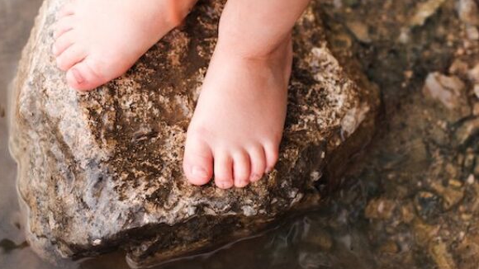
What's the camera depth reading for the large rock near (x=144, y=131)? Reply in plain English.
From where the picture was taken, the large rock near (x=144, y=131) is about 101.7 cm away.
